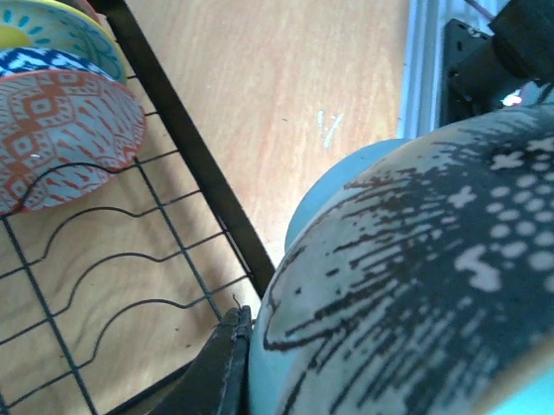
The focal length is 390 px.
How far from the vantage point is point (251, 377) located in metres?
0.07

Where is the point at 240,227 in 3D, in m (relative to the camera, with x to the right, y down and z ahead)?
(-0.025, 0.013, 0.261)

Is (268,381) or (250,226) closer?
(268,381)

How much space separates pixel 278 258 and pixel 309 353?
0.848ft

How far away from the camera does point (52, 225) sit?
0.883 feet

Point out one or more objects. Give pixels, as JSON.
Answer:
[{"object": "pink-red patterned bowl", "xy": [46, 141]}]

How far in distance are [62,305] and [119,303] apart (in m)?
0.04

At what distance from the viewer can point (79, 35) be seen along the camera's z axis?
23.8 cm

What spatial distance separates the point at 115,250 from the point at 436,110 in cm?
35.6

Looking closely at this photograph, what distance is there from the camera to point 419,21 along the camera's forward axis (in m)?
0.47

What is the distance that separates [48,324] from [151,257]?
77 millimetres

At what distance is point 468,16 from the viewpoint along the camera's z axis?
50.5 cm

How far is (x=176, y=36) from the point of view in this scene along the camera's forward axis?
35.1 centimetres

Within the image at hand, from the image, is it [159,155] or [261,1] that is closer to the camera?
[159,155]

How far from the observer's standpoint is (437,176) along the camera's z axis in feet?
0.20

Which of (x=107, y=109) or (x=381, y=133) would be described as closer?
(x=107, y=109)

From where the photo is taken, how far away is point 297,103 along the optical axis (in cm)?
37.1

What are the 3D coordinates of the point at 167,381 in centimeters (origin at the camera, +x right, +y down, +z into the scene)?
(-7.2, 11.5, 25.7)
